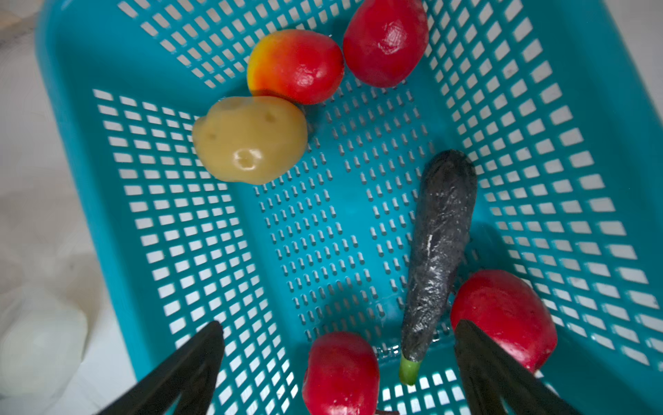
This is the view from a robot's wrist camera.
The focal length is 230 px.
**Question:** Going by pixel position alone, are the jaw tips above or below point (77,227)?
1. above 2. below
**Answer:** 2. below

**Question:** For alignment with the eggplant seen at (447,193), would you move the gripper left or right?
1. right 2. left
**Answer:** 1. right

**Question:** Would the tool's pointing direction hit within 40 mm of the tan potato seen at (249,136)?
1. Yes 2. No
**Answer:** 2. No

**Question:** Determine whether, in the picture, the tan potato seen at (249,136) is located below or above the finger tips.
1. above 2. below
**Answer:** 1. above

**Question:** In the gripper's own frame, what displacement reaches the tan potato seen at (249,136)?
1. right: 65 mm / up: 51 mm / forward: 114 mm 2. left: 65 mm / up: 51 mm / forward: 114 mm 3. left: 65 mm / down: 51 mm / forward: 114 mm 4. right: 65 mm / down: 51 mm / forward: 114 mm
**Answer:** 2. left: 65 mm / up: 51 mm / forward: 114 mm

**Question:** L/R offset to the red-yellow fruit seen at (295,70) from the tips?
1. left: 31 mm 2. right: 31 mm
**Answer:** 1. left: 31 mm

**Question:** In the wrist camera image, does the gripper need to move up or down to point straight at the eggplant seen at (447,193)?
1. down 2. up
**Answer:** 2. up

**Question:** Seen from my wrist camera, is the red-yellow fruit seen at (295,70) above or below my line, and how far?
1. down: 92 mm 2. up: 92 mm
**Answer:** 2. up: 92 mm

